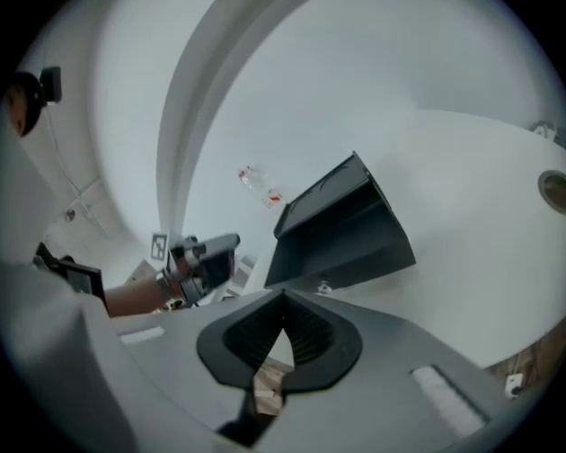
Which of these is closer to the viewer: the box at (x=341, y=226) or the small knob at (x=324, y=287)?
The small knob.
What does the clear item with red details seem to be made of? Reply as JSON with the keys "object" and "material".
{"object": "clear item with red details", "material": "plastic"}
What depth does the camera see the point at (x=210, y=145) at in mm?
558 millimeters.
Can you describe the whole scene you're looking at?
I'm looking through a wide fisheye lens at a white surface, with my dark gripper jaws at the bottom of the view. An open black box-like container is just beyond the jaws, and a clear item with red details lies near it. On the left, someone's forearm reaches in beside a handheld device, and a bit of wood-look floor shows at the lower right.
